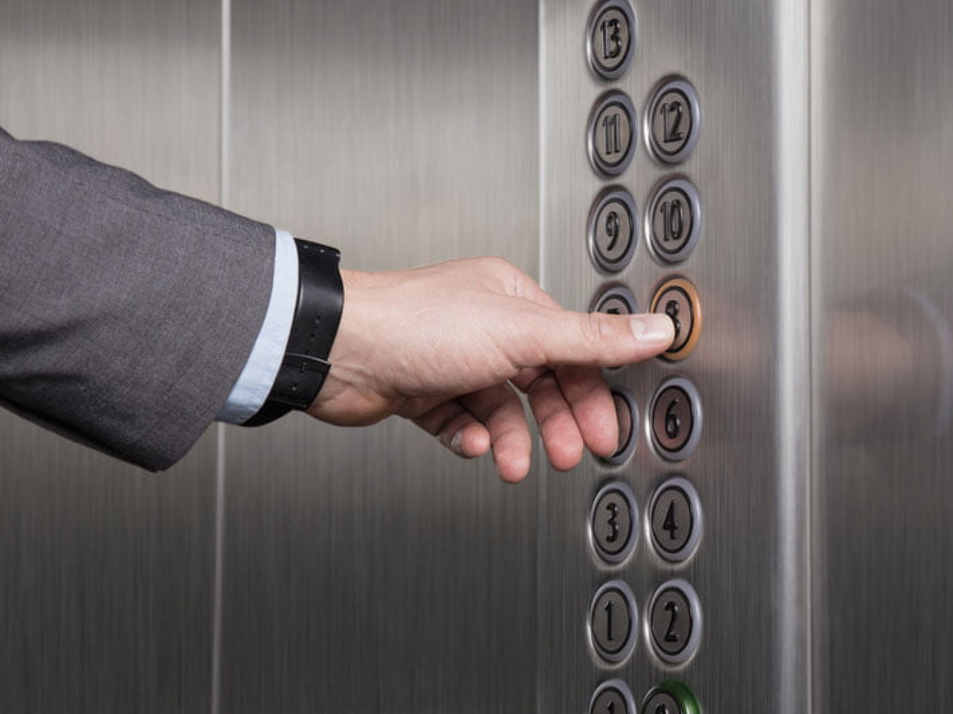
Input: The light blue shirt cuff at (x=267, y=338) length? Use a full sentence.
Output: The object referred to as the light blue shirt cuff at (x=267, y=338) is roughly 7.3 cm long.
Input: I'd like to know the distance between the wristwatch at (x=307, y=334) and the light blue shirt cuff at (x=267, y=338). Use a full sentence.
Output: The Euclidean distance from the wristwatch at (x=307, y=334) to the light blue shirt cuff at (x=267, y=338) measures 1.6 cm.
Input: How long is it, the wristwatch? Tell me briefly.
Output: In real life, the wristwatch is about 6.9 cm long.
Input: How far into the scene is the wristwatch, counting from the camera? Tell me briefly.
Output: The scene depth at the wristwatch is 72.2 cm.
